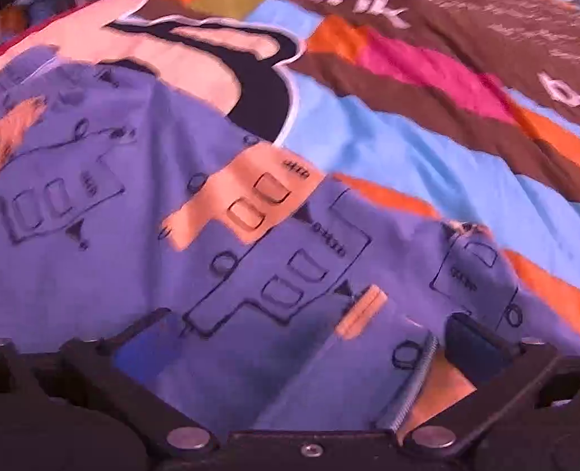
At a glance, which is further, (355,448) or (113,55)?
(113,55)

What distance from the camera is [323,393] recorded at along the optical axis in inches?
4.72

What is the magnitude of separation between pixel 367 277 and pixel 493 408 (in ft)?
0.335

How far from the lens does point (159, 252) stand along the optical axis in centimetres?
14.3

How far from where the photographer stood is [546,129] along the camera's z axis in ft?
1.003

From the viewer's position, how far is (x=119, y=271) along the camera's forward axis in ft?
0.446

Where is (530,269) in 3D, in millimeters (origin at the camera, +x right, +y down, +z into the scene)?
(127, 19, 196)

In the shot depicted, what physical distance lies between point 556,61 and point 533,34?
101 millimetres

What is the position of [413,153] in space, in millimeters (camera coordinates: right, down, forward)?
(75, -49, 244)

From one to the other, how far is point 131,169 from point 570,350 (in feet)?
0.654

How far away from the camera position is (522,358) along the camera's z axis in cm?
7.9

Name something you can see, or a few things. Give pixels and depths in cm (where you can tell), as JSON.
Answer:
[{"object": "pants", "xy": [95, 188]}, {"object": "bed", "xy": [418, 166], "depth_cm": 23.7}]

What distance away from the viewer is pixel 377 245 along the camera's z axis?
17.3 cm

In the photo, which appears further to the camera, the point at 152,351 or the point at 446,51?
the point at 446,51

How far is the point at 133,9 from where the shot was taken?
12.27 inches

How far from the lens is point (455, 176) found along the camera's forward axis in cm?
23.5

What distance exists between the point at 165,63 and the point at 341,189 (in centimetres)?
16.5

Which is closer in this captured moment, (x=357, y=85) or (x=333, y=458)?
(x=333, y=458)
